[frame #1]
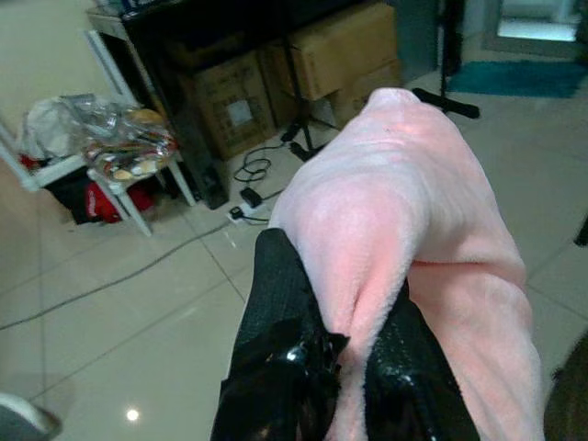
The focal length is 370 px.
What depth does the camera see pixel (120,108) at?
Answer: about 1.232 m
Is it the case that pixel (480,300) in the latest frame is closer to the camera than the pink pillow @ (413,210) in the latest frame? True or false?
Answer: false
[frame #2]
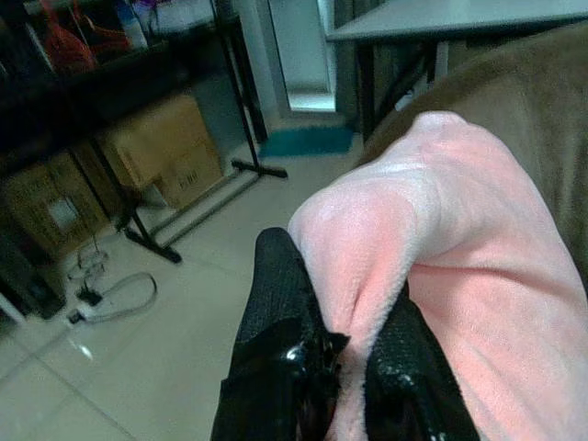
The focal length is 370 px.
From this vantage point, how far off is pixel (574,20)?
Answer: about 0.562 m
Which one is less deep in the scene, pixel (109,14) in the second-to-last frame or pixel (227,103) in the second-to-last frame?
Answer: pixel (109,14) in the second-to-last frame
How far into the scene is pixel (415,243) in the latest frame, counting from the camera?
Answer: about 0.066 m
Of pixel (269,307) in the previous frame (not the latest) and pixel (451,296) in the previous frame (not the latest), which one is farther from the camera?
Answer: pixel (451,296) in the previous frame (not the latest)
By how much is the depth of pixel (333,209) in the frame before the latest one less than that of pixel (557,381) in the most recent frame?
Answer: 0.029 m
